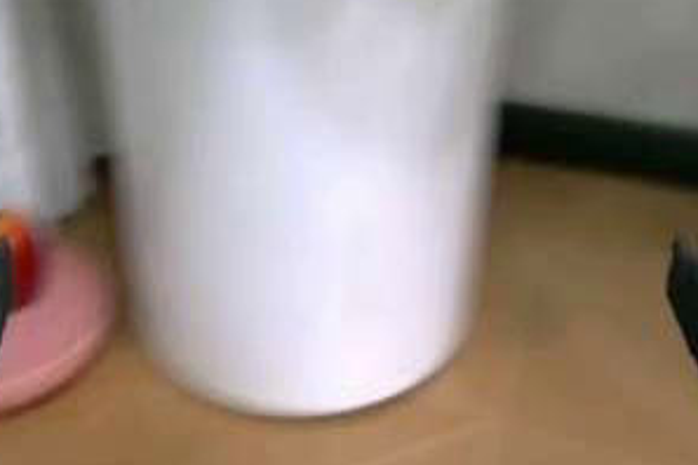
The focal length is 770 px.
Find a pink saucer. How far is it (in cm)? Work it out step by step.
Position in the image: (55, 339)
Opposite edges: (16, 407), (92, 261)
Size in the image = √((92 − 16)² + (407 − 261)²) = 165 px
Real size ≈ 16.5 cm
Distance from the camera = focal length × real size / size in the image = 770 × 16.5 / 165 = 77.0 cm
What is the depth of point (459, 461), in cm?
63.3
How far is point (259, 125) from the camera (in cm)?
57.3
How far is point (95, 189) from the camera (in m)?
1.00
